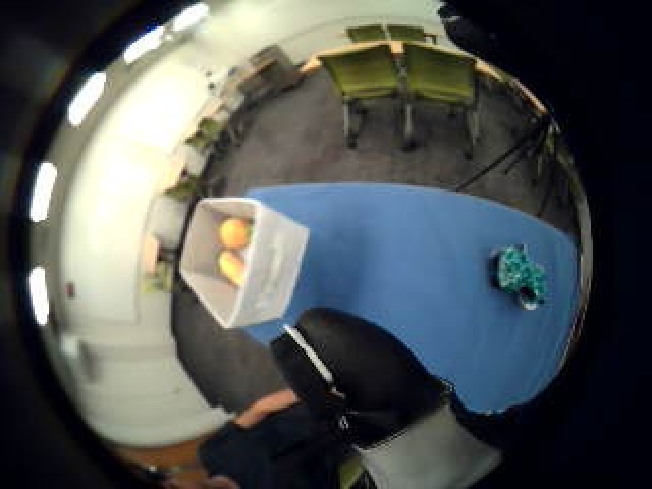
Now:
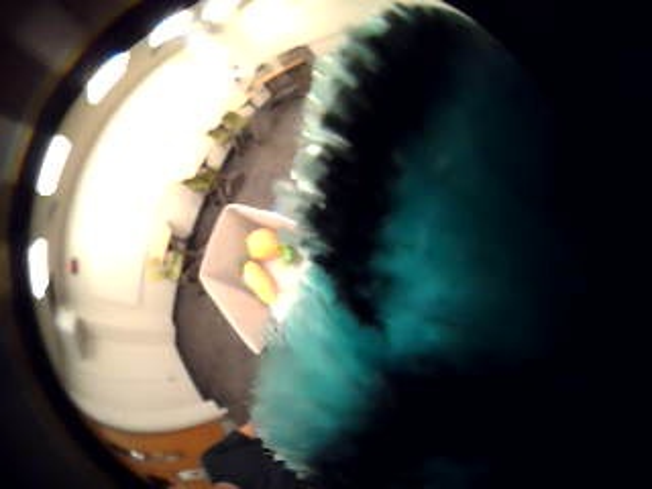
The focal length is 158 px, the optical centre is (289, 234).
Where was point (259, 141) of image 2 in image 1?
[237, 144]
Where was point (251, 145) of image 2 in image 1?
[230, 149]
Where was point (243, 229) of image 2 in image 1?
[215, 221]
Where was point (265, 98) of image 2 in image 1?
[239, 101]
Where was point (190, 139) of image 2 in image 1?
[168, 149]
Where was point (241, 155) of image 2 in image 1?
[221, 160]
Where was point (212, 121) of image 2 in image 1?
[189, 129]
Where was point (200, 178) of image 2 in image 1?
[182, 186]
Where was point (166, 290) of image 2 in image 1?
[161, 302]
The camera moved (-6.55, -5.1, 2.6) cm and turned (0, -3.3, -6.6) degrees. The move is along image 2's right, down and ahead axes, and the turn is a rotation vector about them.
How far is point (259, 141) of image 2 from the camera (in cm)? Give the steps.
In image 1: (237, 144)
Lens distortion: too large to triangulate
Depth ≈ 240.6 cm
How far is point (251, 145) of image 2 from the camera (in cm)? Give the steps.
In image 1: (230, 149)
Lens distortion: too large to triangulate
Depth ≈ 252.4 cm
